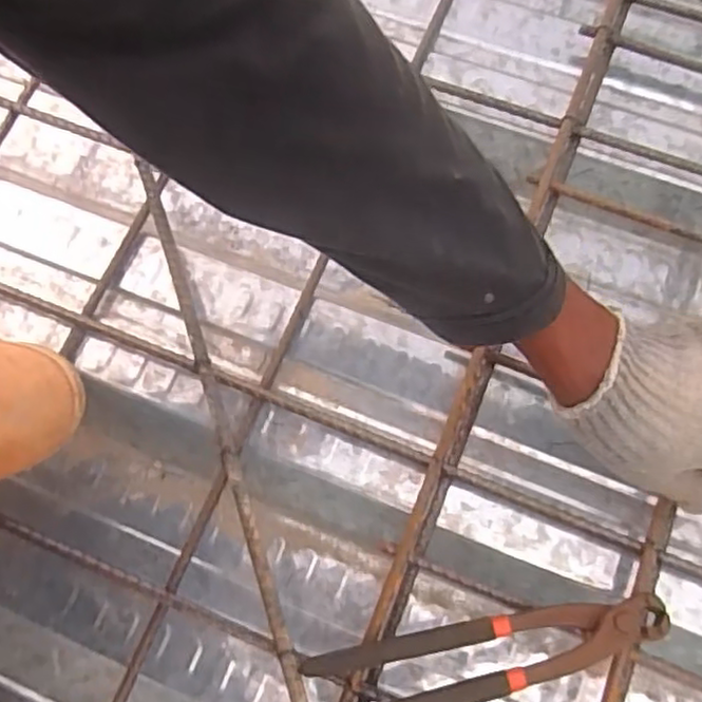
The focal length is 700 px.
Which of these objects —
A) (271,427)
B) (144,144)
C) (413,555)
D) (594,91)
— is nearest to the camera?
(144,144)

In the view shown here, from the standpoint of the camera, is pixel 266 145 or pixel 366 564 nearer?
pixel 266 145

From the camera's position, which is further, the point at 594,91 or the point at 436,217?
the point at 594,91

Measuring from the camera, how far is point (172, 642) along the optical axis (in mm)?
511

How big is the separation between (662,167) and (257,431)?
375 millimetres

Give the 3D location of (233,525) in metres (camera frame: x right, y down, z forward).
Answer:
(-0.088, 0.131, 0.526)

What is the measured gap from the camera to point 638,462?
0.375 m

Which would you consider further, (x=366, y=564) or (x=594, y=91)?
(x=594, y=91)

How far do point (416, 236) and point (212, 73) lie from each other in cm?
11.3

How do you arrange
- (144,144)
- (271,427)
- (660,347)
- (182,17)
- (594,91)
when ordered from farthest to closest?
1. (594,91)
2. (271,427)
3. (660,347)
4. (144,144)
5. (182,17)

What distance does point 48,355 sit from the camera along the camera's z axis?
498 mm

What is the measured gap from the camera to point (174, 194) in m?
0.633

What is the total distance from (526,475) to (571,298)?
0.568 feet

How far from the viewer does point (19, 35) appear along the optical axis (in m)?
0.222

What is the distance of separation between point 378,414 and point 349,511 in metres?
0.074

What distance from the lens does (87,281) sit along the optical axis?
1.807ft

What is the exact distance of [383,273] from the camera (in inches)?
13.66

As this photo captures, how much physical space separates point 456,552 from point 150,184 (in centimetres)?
35.8

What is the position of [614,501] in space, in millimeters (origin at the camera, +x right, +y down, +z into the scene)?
(181, 104, 478)

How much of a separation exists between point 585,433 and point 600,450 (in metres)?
0.014

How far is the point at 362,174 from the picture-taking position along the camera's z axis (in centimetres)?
30.0

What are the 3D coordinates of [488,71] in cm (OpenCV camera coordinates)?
(11.6, -23.6, 58.9)

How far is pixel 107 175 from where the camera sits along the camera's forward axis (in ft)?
2.076
